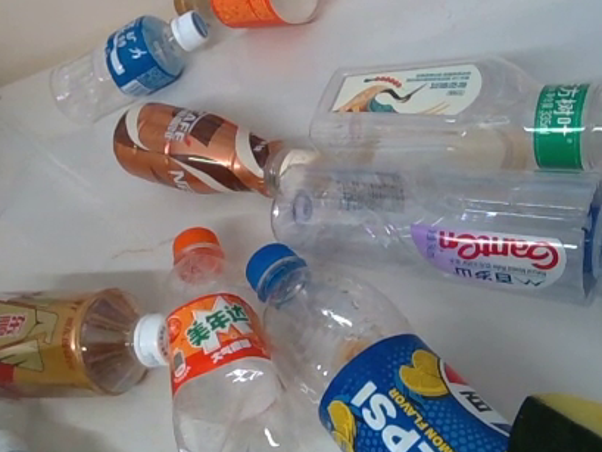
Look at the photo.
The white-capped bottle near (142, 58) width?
roughly 2.4 inches
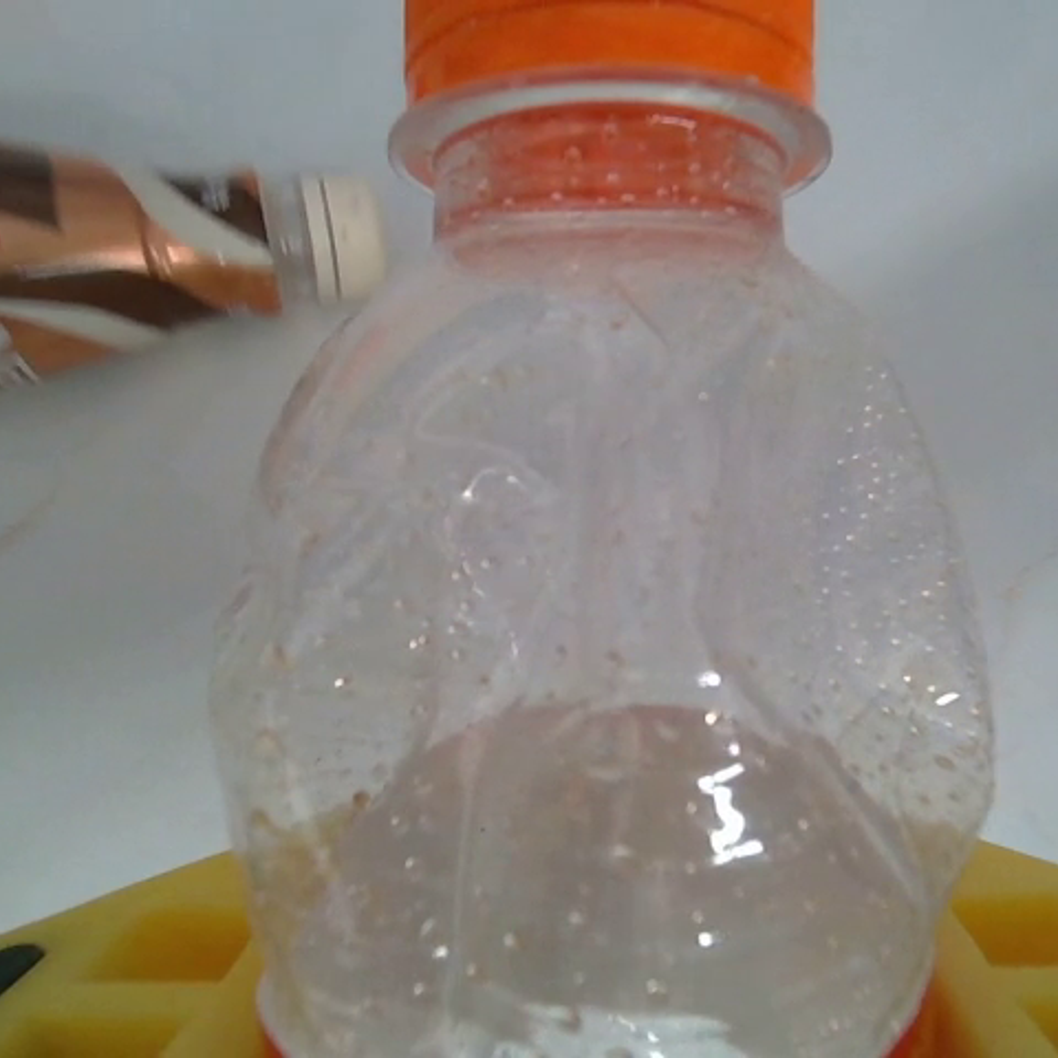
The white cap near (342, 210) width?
roughly 0.7 inches
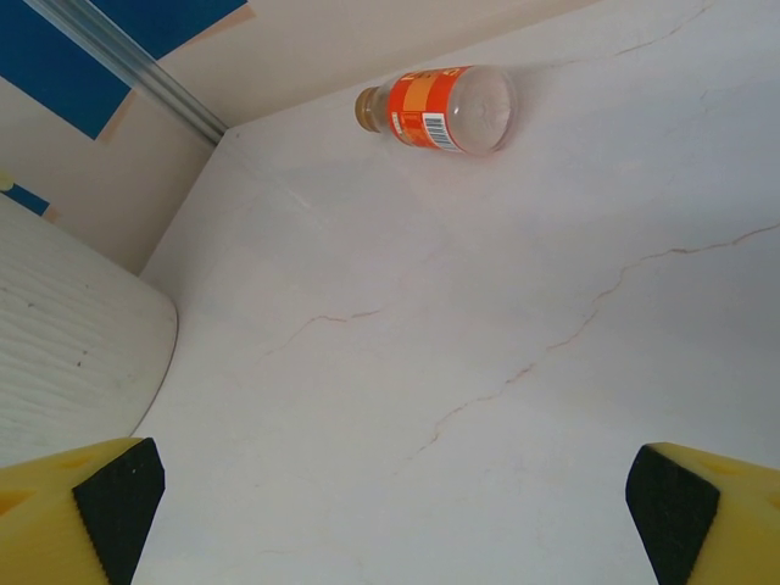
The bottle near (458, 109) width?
roughly 2.1 inches
